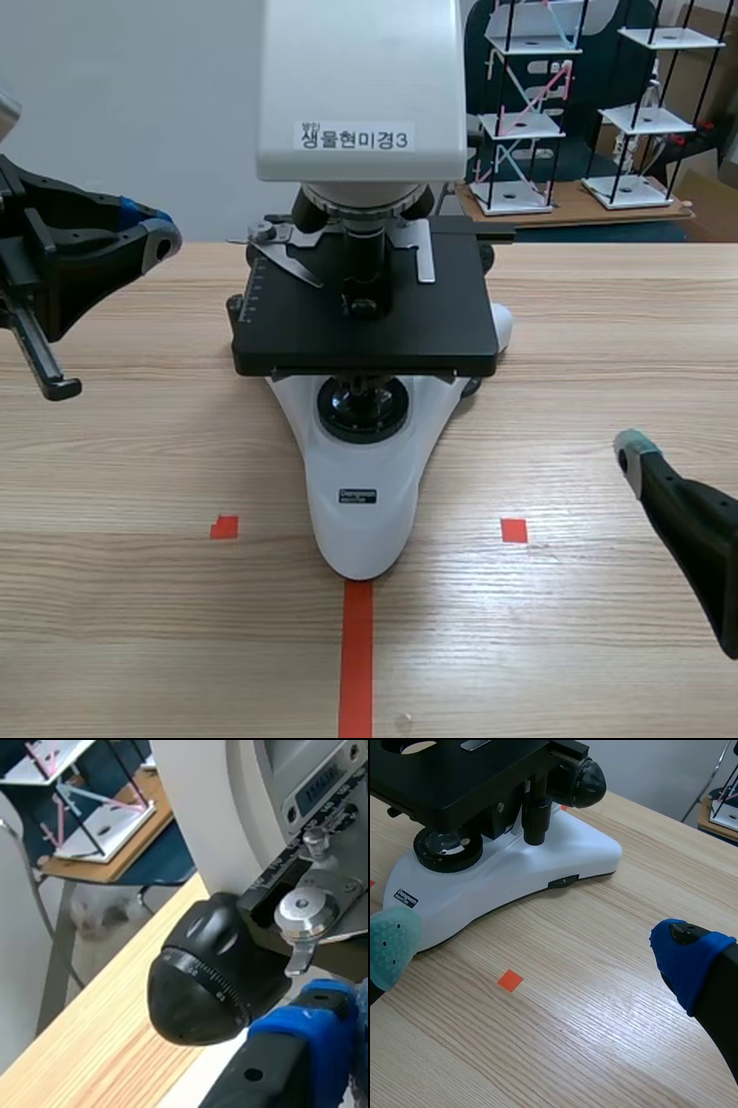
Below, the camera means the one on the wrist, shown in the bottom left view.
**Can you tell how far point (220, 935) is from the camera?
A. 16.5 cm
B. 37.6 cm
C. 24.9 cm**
C

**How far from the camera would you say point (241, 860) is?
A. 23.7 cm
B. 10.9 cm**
A

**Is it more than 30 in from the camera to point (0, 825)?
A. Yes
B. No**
A

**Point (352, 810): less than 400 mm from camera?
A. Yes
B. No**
A

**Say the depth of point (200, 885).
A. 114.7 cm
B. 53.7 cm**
B

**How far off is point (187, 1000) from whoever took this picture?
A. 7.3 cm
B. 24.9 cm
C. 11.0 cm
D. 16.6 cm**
B

